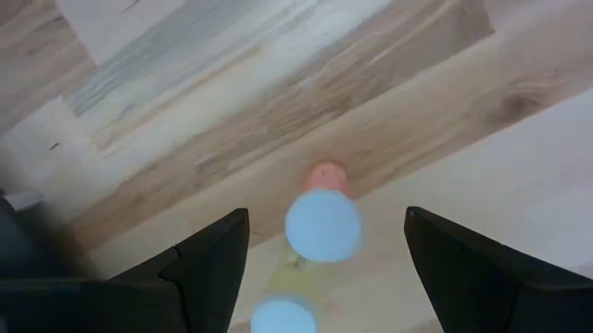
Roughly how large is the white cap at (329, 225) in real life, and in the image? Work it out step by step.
True span ≈ 2.6 cm
Edges: (285, 225), (360, 225)
Span in pixels = 360 − 285 = 75 px
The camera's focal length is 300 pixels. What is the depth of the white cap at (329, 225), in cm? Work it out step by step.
Depth = focal length × true span ÷ span in pixels = 300 × 2.6 ÷ 75 = 10.4 cm
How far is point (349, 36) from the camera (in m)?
0.146
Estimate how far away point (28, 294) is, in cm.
3.6
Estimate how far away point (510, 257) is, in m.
0.067
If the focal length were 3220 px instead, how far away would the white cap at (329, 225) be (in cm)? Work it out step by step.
Depth = focal length × true span ÷ span in pixels = 3220 × 2.6 ÷ 75 = 111.6 cm
